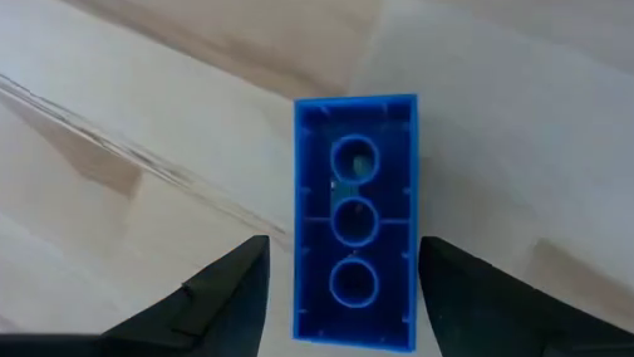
From where this photo was taken, how far away is the small blue studded plastic brick at [357, 235]? Answer in a sentence.

From the look of it, the small blue studded plastic brick at [357, 235] is 9.8 cm from the camera.

Any idea how far the small blue studded plastic brick at [357, 235] is from the surface at [288, 289]? Answer in a sentence.

Measured point to point, the small blue studded plastic brick at [357, 235] and the surface at [288, 289] are 4.8 cm apart.

Report the depth value at the surface at [318, 69]. Answer in a sentence.

The camera depth at the surface at [318, 69] is 13.5 cm.

Camera distance of the surface at [607, 176]? Answer in a sentence.

The surface at [607, 176] has a depth from the camera of 11.3 cm.

